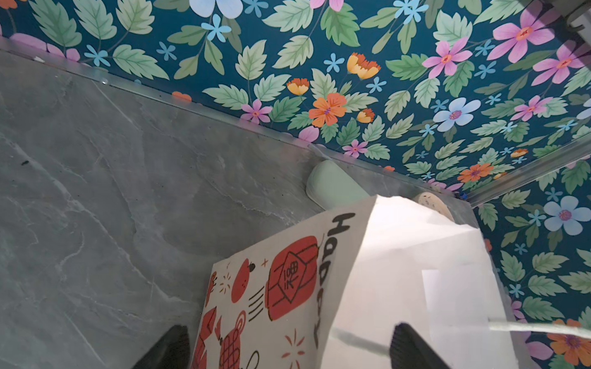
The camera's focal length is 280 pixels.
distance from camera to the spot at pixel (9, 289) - 26 centimetres
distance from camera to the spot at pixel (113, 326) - 29 centimetres
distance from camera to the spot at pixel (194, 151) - 43 centimetres
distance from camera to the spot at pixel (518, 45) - 45 centimetres
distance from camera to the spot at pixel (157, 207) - 36 centimetres
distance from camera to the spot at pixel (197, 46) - 41 centimetres
